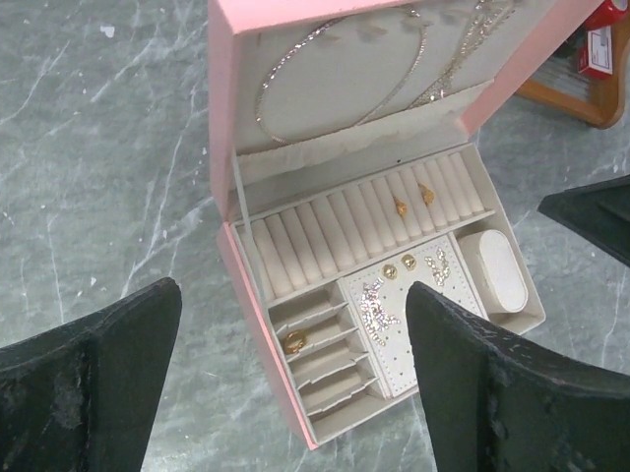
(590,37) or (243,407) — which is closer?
(243,407)

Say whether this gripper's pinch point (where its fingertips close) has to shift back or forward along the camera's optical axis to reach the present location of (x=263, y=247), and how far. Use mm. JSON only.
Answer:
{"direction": "forward", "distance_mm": 159}

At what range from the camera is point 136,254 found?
1.149 feet

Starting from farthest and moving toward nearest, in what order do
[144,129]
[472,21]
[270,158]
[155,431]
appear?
[144,129], [155,431], [270,158], [472,21]

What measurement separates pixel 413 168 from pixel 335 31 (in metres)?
0.188

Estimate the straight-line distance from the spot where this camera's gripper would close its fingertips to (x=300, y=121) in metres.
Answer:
0.139

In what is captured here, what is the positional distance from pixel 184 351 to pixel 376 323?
0.525 feet

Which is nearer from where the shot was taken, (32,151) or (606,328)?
(32,151)

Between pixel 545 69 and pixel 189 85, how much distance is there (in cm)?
41.0

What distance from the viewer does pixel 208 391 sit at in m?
0.350

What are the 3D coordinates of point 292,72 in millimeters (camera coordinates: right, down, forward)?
(-11, -81, 210)

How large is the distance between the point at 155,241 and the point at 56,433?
0.296 meters

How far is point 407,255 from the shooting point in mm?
340

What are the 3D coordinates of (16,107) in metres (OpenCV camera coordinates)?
(-0.244, -0.105, 0.341)

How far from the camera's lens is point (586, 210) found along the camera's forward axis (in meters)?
0.281

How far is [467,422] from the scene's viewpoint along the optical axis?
9.2cm

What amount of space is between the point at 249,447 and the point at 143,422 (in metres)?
0.267

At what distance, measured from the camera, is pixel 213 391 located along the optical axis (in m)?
0.351

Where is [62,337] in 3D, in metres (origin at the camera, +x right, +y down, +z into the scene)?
(-0.054, 0.022, 0.090)

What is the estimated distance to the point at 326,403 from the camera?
1.010 ft

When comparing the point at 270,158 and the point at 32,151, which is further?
the point at 32,151

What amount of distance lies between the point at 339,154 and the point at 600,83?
413 mm

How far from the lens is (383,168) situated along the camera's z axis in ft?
1.151

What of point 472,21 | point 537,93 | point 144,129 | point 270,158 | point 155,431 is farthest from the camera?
point 537,93

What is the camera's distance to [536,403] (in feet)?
0.212

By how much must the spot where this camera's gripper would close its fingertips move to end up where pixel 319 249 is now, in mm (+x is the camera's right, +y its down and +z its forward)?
(11, -8, 173)

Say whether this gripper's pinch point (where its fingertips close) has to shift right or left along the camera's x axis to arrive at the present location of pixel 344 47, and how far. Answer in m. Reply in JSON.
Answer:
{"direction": "right", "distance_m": 0.023}
